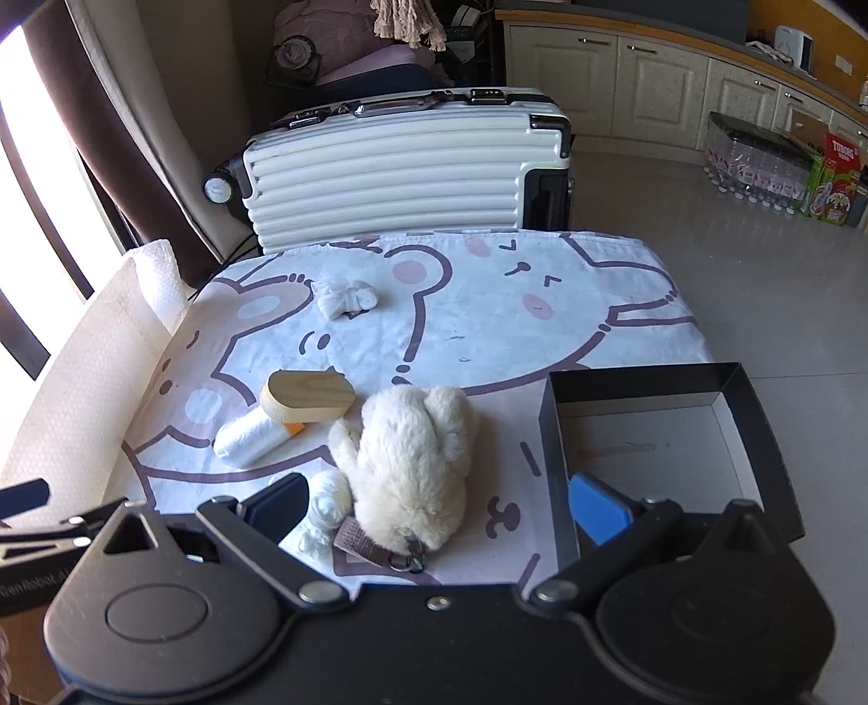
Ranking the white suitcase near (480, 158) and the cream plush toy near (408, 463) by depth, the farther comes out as the white suitcase.
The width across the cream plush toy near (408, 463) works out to 4 inches.
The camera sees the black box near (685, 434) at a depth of 13 inches.
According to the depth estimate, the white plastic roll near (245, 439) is 14 inches from the camera.
